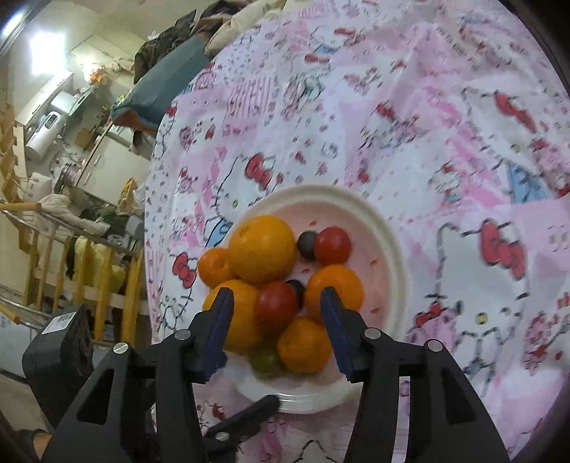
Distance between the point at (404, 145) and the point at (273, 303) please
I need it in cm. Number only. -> 17.9
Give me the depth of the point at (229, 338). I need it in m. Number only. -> 0.161
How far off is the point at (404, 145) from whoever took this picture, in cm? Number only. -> 16.5
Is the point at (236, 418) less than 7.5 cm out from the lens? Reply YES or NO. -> NO
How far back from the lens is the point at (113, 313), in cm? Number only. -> 153.2
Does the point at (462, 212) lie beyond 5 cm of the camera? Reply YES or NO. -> YES
